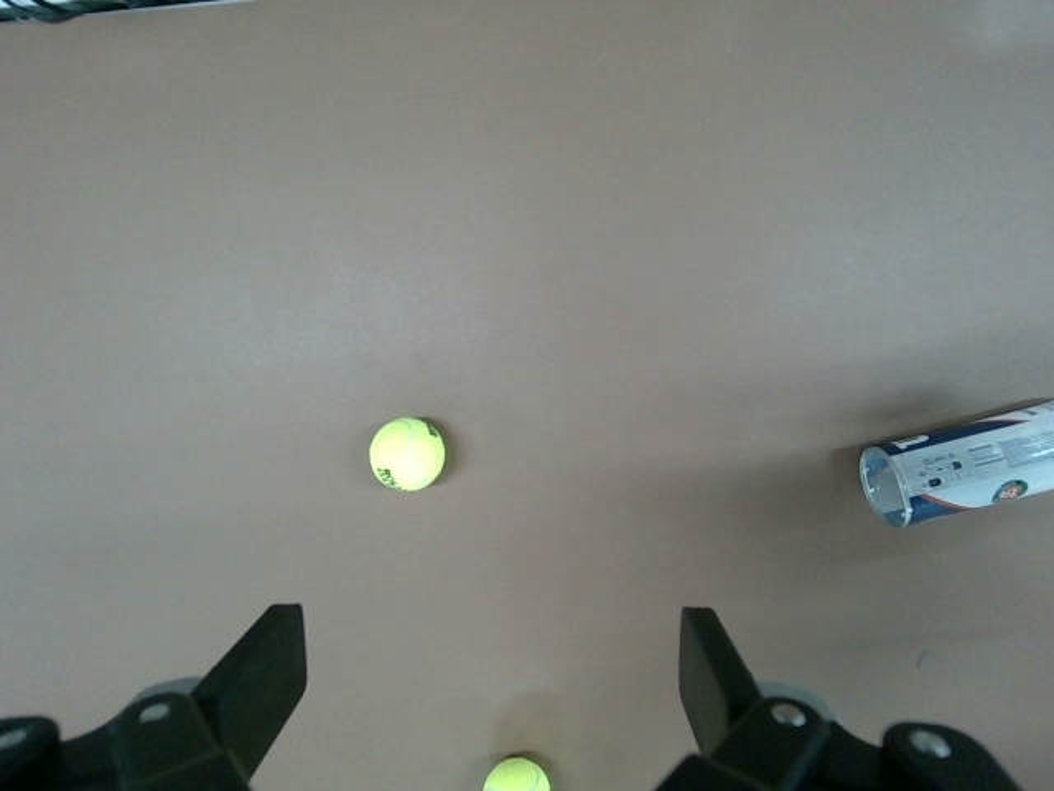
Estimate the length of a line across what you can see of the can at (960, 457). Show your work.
True span ≈ 7.5 cm
Edges: (952, 425), (974, 508)
Span in the image = √((974 - 952)² + (508 - 425)²) = 86 px
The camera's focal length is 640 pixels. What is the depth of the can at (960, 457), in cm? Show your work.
Depth = focal length · true span / span in the image = 640 · 7.5 / 86 = 55.8 cm
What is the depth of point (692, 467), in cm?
62.3
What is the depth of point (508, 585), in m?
0.641
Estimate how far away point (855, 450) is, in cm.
61.8
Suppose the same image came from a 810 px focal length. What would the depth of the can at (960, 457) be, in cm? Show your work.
Depth = focal length · true span / span in the image = 810 · 7.5 / 86 = 70.6 cm
